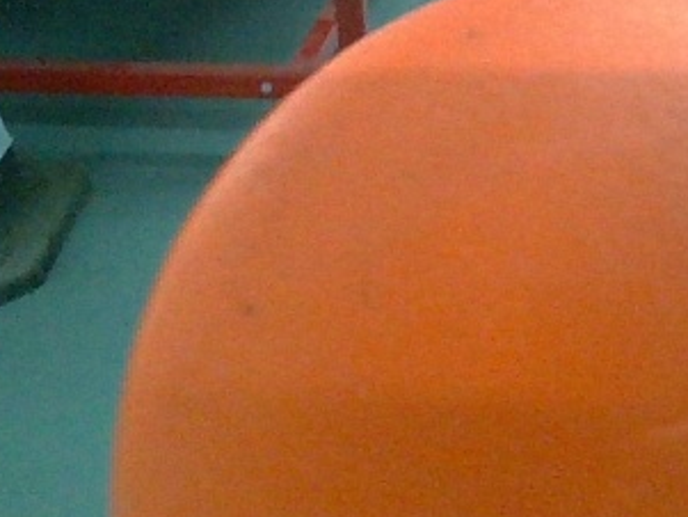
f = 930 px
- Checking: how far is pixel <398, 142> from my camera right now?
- 7.5 cm
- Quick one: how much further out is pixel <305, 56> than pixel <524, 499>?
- 141.2 cm
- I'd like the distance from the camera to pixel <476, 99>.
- 7.6 cm
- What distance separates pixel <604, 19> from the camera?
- 7.9 cm
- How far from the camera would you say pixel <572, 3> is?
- 8.2 cm
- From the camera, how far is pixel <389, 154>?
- 7.5 cm
